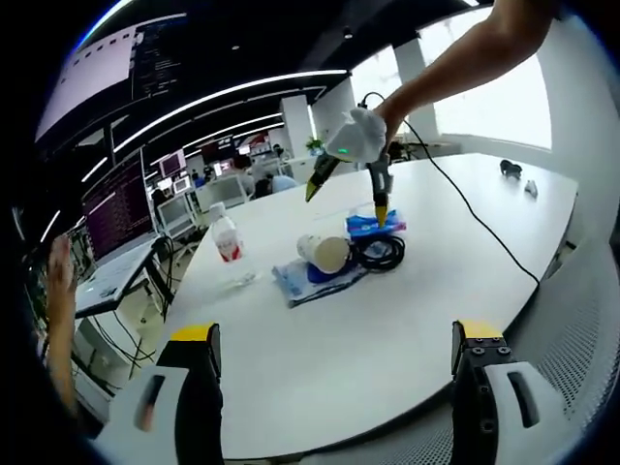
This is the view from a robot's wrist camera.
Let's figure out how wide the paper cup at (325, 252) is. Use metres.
~0.059m.
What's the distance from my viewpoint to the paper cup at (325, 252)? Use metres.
~0.359m.
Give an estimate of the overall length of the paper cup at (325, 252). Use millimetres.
~94mm.
